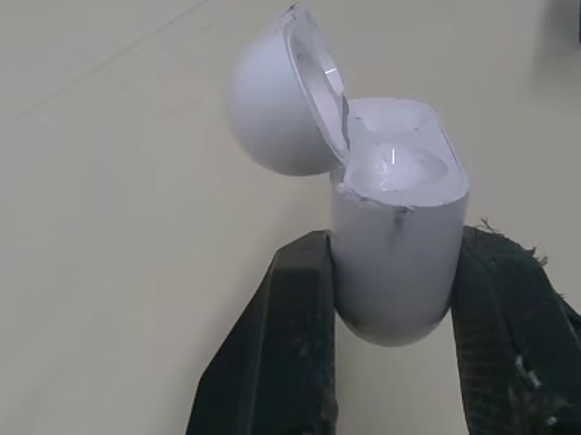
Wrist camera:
Please report the distance between the lens and the earbud case at pixel x=390, y=228.
A: 0.08 m
B: 0.04 m
-> A: 0.08 m
Please report the distance between the lens and the spot at x=440, y=153.
A: 0.29 m
B: 0.08 m
C: 0.54 m
D: 0.15 m
-> B: 0.08 m
Please report the distance between the lens and the spot at x=177, y=21.
A: 0.35 m
B: 0.73 m
-> A: 0.35 m
Please report the distance between the lens and the spot at x=355, y=300.
A: 0.15 m
B: 0.09 m
C: 0.50 m
D: 0.28 m
-> B: 0.09 m
Please report the distance between the lens and the spot at x=346, y=290.
A: 0.02 m
B: 0.09 m
C: 0.04 m
-> B: 0.09 m
Please report the distance between the lens and the spot at x=314, y=247.
A: 0.24 m
B: 0.05 m
C: 0.15 m
D: 0.09 m
-> D: 0.09 m
How far does the camera sit from the spot at x=389, y=274?
A: 0.08 m
B: 0.13 m
C: 0.38 m
D: 0.22 m
-> A: 0.08 m
I'm checking: the spot at x=366, y=256 further than 0.1 m from the camera?
A: Yes
B: No
-> B: No
